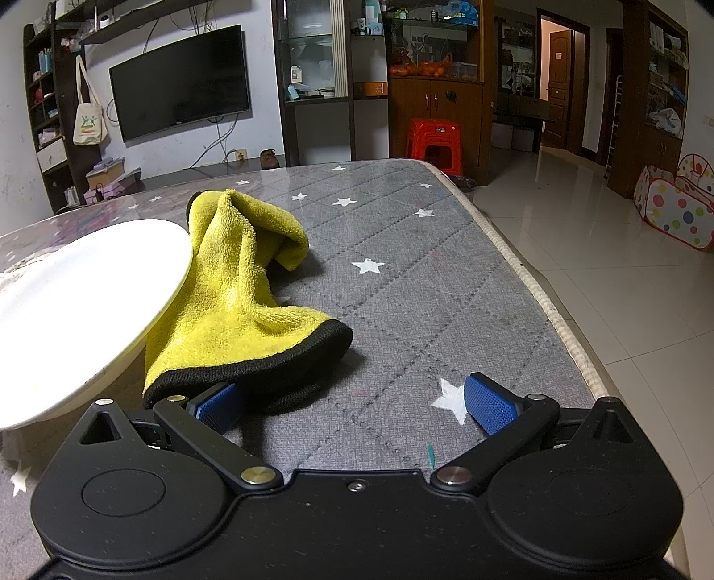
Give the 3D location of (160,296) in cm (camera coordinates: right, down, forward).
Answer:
(-10.8, 0.1, 16.0)

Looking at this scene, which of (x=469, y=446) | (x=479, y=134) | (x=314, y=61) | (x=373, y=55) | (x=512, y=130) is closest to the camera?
(x=469, y=446)

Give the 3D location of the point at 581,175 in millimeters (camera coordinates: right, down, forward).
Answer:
(2495, -1338, 2913)

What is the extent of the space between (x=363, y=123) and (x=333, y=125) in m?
0.201

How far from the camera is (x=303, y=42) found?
5.022ft

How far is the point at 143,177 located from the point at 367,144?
1.770 metres

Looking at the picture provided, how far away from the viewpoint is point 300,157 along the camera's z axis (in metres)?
2.066

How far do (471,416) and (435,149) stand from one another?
204.5cm

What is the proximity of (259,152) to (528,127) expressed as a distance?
3.253 meters

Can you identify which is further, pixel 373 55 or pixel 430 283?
pixel 373 55

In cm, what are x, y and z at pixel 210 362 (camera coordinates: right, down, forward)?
(-6.5, 3.0, 13.7)

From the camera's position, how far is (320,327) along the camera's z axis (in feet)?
0.510

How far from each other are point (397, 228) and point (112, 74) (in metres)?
2.708

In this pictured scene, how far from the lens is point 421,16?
167.1 centimetres

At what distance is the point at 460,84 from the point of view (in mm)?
1877

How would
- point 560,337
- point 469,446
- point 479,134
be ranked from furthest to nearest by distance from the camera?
point 479,134, point 560,337, point 469,446

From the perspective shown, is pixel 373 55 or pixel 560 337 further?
pixel 373 55

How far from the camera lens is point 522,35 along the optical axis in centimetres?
293.4

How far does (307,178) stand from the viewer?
0.437 meters

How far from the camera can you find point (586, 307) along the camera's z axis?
1.232 meters

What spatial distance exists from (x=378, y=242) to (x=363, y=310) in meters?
0.089

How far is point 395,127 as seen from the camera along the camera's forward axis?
1.988 meters

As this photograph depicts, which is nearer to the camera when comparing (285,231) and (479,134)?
(285,231)
